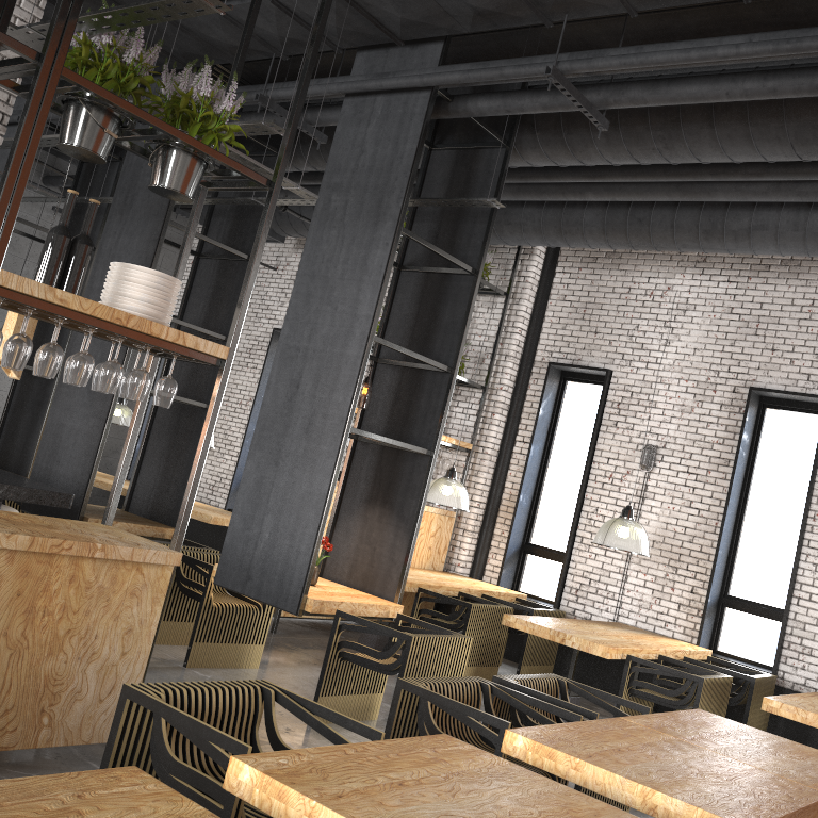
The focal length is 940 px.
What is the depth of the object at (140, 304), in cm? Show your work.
Edge pixels: (99, 301), (176, 299)
Actual span ~ 36.6 cm
Span in pixels = sqrt((176 - 99)**2 + (301 - 299)**2) = 77 px
Depth = focal length * actual span / span in pixels = 940 * 36.6 / 77 = 446.8 cm
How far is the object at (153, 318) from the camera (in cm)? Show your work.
Edge pixels: (112, 308), (172, 316)
Actual span ~ 28.9 cm
Span in pixels = sqrt((172 - 112)**2 + (316 - 308)**2) = 61 px
Depth = focal length * actual span / span in pixels = 940 * 28.9 / 61 = 445.3 cm
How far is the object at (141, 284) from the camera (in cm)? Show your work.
Edge pixels: (105, 280), (180, 285)
Actual span ~ 36.2 cm
Span in pixels = sqrt((180 - 105)**2 + (285 - 280)**2) = 75 px
Depth = focal length * actual span / span in pixels = 940 * 36.2 / 75 = 453.7 cm
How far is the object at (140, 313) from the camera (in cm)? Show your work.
Edge pixels: (112, 308), (173, 310)
Actual span ~ 29.0 cm
Span in pixels = sqrt((173 - 112)**2 + (310 - 308)**2) = 61 px
Depth = focal length * actual span / span in pixels = 940 * 29.0 / 61 = 446.9 cm
